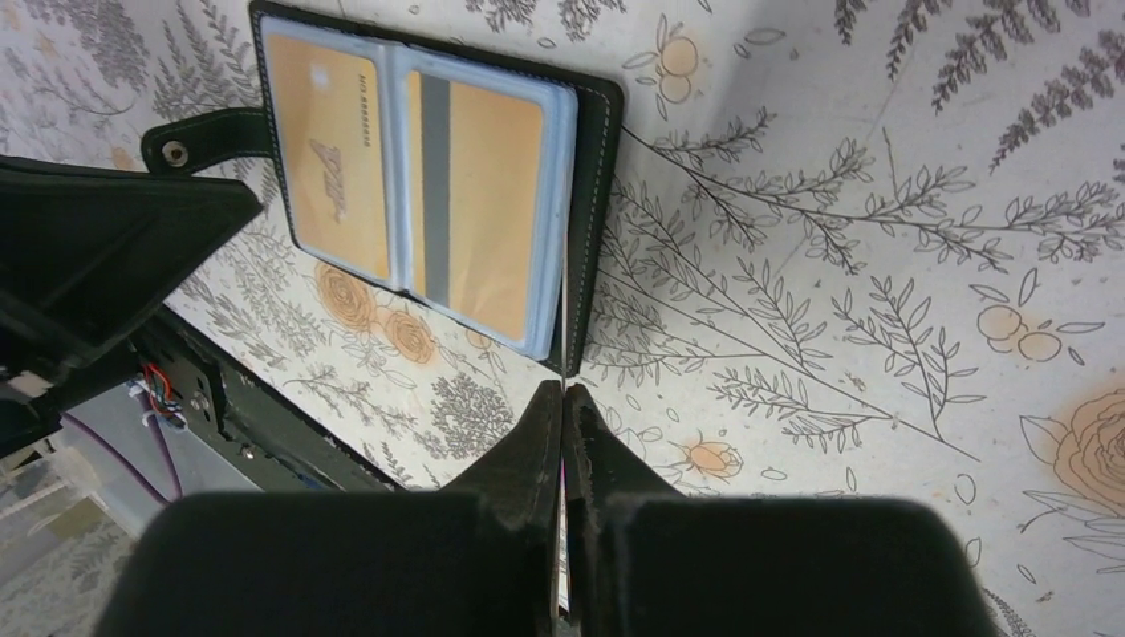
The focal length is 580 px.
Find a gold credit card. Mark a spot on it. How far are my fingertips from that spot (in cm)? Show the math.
Where the fingertips would meet: at (564, 396), depth ~ 14.9 cm
Gold credit card: at (321, 80), depth ~ 20.5 cm
Forward = object depth - fingertip depth = 20.5 - 14.9 = 5.6 cm
Right of the fingertips ~ -8.8 cm
Down from the fingertips ~ -10.6 cm
Distance = sqrt(forward**2 + right**2 + down**2) = sqrt(5.6**2 + (-8.8)**2 + (-10.6)**2) = 14.9 cm
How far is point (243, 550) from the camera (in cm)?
3.2
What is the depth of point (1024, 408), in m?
0.148
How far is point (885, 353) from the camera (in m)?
0.159
